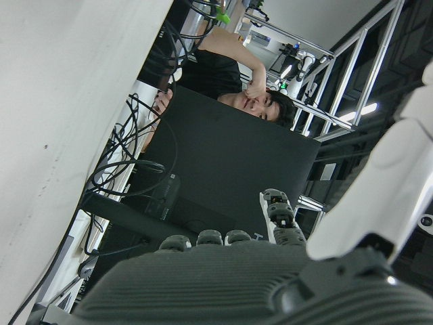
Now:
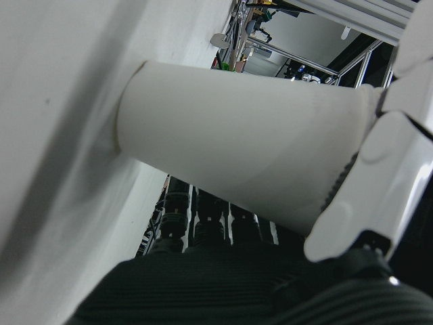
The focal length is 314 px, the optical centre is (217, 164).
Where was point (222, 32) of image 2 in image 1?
out of view
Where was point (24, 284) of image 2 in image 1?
out of view
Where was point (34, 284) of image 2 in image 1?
out of view
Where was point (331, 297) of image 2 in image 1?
on the gripper
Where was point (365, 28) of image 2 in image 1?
out of view
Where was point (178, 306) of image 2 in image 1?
on the gripper
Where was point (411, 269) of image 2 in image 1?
out of view
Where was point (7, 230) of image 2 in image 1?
out of view
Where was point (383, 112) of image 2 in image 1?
on the gripper
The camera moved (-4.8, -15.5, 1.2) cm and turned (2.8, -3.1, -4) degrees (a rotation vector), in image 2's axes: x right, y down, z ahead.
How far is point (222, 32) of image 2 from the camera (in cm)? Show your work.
Match in image 1: out of view, so can't triangulate
Depth: about 44.2 cm
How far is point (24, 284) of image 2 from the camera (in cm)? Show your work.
Match in image 1: out of view, so can't triangulate
Depth: about 12.8 cm
